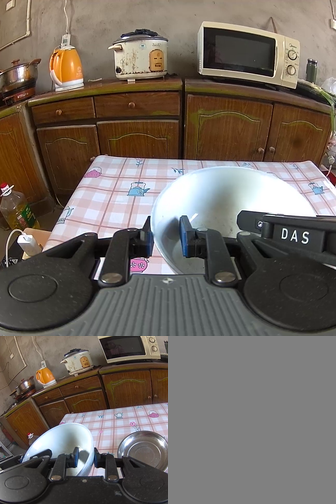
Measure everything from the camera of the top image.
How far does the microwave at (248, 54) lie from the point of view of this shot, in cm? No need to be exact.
65
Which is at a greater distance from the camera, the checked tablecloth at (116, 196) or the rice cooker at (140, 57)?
rice cooker
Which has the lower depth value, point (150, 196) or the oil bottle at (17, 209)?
point (150, 196)
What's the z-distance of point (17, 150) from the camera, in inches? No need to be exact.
30
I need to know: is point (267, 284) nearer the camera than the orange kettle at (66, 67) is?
Yes.
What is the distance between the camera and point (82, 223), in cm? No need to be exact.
41
